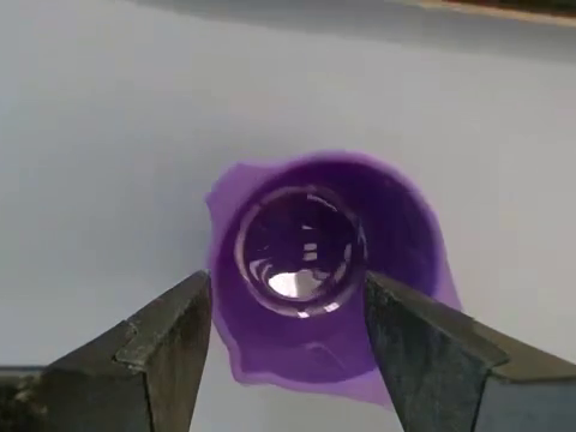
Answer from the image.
Input: What is the projected distance from the fingertips to the purple measuring cup at <328, 257> along the approach direction in mm? A rough figure will do. Digits only.
Output: 47
Input: Estimate the left/right move needed to align the gripper with the purple measuring cup at <328, 257>. In mm, please. A rough figure will do. Digits only. Use signs: + is left.
Output: -20
